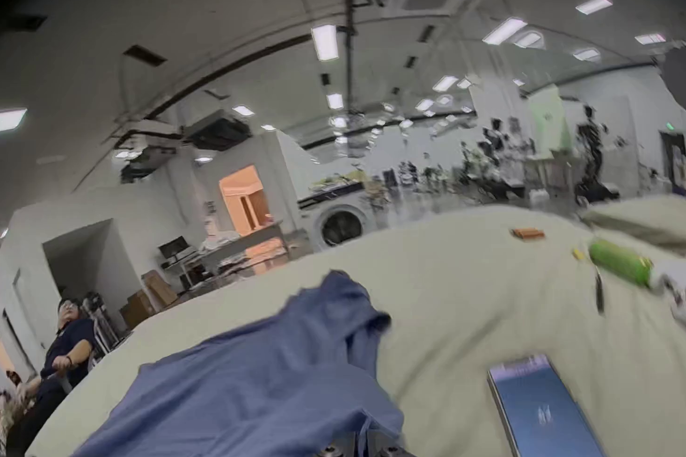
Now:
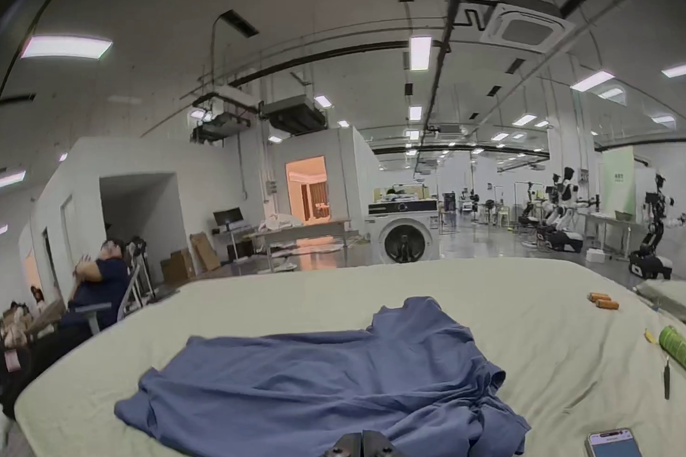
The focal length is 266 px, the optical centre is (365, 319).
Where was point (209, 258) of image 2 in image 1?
[165, 293]
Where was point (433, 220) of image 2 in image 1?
[364, 200]
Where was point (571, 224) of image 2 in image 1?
[510, 172]
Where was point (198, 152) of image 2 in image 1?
[130, 192]
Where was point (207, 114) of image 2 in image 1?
[131, 153]
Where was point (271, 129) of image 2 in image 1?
[197, 151]
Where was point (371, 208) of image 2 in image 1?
[301, 204]
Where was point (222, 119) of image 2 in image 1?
[147, 153]
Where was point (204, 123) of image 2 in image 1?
[130, 162]
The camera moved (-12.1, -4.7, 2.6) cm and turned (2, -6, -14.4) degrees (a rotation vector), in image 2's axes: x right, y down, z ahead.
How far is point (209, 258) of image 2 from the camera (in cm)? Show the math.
In image 1: (165, 293)
Lens distortion: too large to triangulate
Depth ≈ 522.3 cm
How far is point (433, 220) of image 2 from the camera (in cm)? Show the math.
In image 1: (364, 200)
Lens distortion: too large to triangulate
Depth ≈ 208.8 cm
